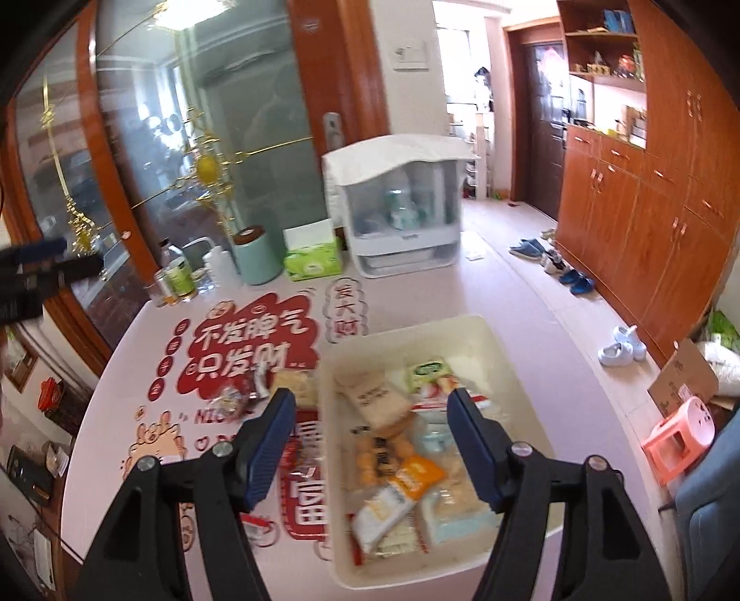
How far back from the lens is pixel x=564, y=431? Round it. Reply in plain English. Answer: 0.32 metres.
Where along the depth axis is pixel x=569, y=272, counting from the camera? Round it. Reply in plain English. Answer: Depth: 1.64 metres.
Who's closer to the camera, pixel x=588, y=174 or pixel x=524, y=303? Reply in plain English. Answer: That's pixel x=524, y=303.
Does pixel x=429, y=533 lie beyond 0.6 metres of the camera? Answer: no
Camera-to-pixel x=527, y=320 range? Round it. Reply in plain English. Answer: That's 0.49 metres.
